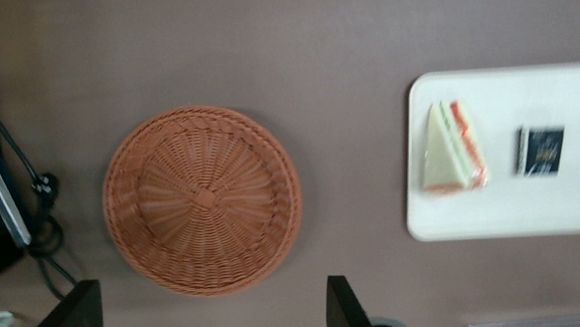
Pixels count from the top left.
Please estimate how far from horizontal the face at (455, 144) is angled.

52 degrees

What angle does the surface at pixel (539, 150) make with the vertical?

82 degrees

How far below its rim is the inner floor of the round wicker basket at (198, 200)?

4.5 cm

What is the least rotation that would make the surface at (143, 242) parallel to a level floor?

56 degrees

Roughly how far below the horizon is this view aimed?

77 degrees

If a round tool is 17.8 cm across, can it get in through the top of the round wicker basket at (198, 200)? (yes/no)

yes

